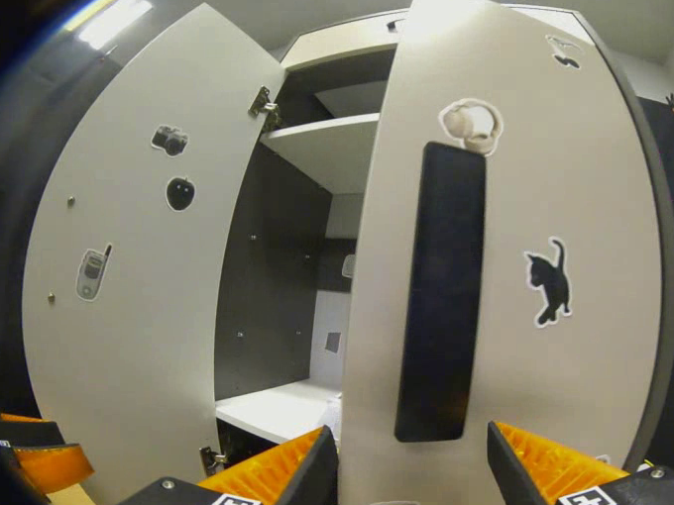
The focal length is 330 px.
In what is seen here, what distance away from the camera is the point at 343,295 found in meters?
0.654

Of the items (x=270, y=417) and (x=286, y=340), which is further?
(x=286, y=340)

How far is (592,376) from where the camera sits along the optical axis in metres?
0.139

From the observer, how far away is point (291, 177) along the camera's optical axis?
579 millimetres

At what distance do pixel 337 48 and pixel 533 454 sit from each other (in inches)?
24.61

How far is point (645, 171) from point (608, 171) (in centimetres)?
5.2

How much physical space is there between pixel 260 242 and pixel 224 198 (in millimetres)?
116

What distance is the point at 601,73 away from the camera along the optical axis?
183mm

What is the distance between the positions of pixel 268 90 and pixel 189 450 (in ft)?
2.018

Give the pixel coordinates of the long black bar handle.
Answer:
[444,292]

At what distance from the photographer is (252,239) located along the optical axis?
494 mm

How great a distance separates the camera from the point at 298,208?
603 mm

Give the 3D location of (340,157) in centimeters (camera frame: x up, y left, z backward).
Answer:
(18.7, 0.0, -53.4)

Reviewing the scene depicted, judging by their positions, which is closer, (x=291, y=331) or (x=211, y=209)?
(x=211, y=209)

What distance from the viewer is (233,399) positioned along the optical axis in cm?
42.9

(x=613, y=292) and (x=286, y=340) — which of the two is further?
(x=286, y=340)

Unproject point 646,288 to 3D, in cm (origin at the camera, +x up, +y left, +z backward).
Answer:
(-2.4, -21.5, -14.2)

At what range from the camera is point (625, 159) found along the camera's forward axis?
0.162 meters
